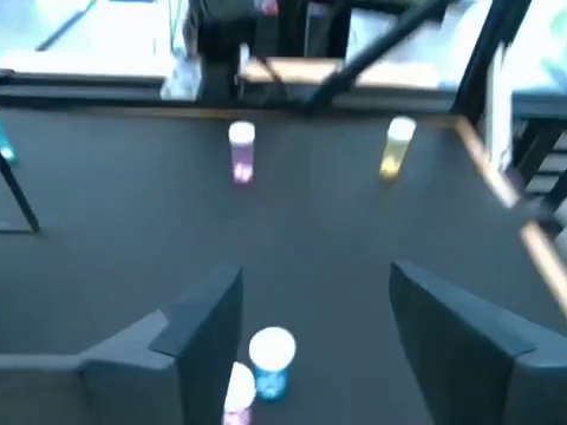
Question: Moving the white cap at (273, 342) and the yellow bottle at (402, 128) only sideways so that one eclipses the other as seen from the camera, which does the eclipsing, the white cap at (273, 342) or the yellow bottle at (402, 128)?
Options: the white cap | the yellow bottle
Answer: the white cap

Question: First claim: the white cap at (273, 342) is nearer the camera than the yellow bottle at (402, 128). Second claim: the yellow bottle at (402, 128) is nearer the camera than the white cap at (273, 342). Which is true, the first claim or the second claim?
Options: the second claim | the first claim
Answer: the first claim

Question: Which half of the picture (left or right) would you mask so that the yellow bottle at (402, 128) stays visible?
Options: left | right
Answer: left

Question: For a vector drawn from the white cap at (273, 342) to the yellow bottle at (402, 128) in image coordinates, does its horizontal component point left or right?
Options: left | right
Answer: right

